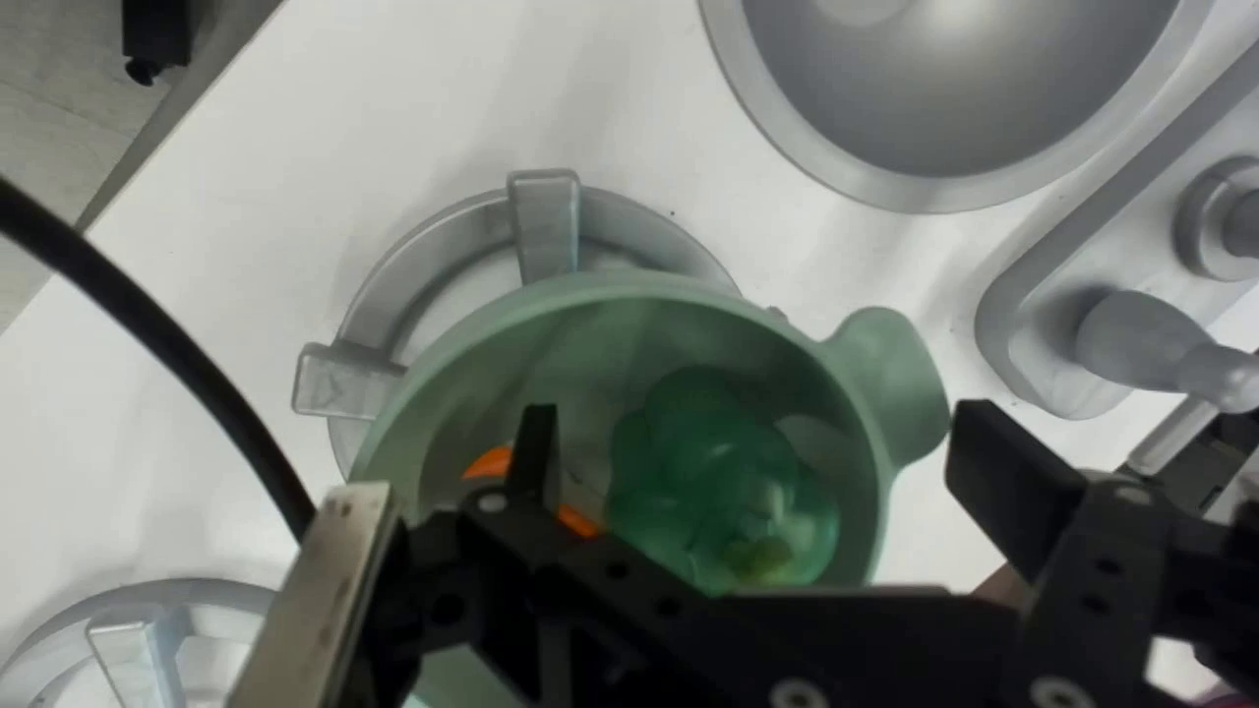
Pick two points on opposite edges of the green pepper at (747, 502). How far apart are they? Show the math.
Real size ≈ 5.9 cm
Opposite edges: (621, 419), (832, 559)
Size in the image = √((832 − 621)² + (559 − 419)²) = 253 px
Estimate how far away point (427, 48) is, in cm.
18.3
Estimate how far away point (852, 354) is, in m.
0.150
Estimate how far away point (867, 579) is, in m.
0.155
